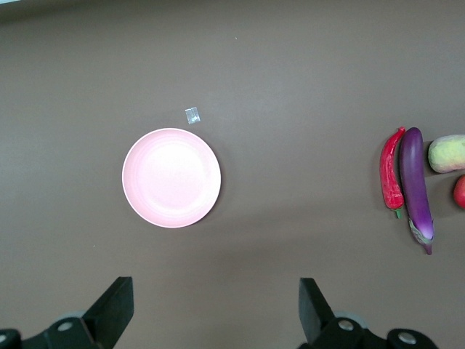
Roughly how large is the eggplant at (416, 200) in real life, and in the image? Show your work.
True size ≈ 22.9 cm
Opposite edges: (408, 130), (422, 245)
Apparent size = √((422 - 408)² + (245 - 130)²) = 116 px
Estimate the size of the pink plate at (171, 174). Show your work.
True size ≈ 19.5 cm
Opposite edges: (136, 142), (206, 213)
Apparent size = √((206 - 136)² + (213 - 142)²) = 100 px
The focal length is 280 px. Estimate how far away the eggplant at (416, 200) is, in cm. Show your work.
Distance = focal length × true size / apparent size = 280 × 22.9 / 116 = 55.3 cm
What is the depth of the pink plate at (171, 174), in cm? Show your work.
Distance = focal length × true size / apparent size = 280 × 19.5 / 100 = 54.6 cm
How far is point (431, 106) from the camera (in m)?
0.544
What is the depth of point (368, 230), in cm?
57.0
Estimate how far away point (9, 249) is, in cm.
61.2
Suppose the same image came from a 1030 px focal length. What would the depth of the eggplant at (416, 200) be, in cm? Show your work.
Distance = focal length × true size / apparent size = 1030 × 22.9 / 116 = 203.3 cm
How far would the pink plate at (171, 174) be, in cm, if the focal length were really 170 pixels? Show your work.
Distance = focal length × true size / apparent size = 170 × 19.5 / 100 = 33.1 cm
